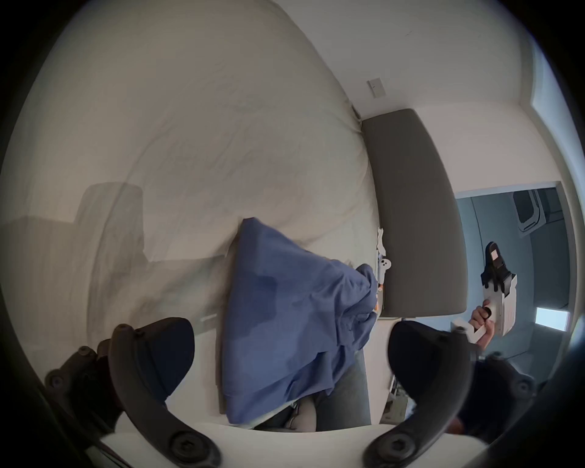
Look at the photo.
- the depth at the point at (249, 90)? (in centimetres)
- Approx. 18.1 cm.
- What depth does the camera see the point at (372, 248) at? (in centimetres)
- Approx. 66.8 cm.
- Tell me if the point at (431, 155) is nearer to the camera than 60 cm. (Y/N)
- N.
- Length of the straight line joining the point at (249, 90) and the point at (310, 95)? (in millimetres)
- Approx. 273 mm.
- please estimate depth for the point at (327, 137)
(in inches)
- Approx. 15.7 in.
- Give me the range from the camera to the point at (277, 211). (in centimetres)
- Approx. 20.7 cm.
